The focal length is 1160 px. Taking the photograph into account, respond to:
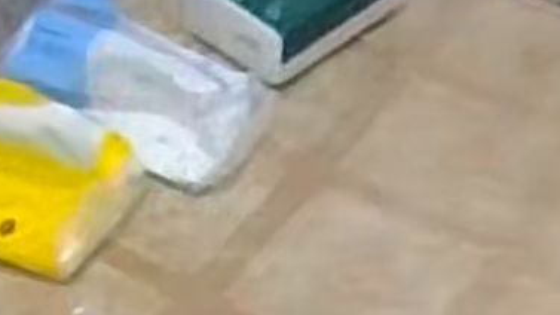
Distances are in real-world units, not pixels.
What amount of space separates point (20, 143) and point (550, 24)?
1.225 ft

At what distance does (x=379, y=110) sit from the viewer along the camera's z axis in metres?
0.700

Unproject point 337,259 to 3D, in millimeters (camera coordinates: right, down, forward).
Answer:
(31, 53, 613)

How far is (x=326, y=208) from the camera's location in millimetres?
639

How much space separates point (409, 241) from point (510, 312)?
0.067 meters

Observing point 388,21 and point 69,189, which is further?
point 388,21

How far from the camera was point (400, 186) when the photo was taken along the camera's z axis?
64.3 cm

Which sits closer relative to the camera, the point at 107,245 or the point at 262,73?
the point at 107,245

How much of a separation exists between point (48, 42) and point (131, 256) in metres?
0.138

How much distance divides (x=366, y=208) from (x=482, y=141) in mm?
84

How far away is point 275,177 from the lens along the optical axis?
657 mm

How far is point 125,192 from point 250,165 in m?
0.075

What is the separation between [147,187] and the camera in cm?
64.9

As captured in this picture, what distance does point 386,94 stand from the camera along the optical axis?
709 millimetres

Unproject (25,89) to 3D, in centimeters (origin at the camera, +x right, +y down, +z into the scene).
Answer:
(-14.3, -3.8, 66.1)

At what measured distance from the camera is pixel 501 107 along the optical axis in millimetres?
691

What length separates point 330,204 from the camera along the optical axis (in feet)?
2.096

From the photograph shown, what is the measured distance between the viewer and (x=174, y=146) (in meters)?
0.647

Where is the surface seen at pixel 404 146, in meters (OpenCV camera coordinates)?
(0.072, -0.006, 0.667)

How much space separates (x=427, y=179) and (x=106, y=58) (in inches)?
7.42
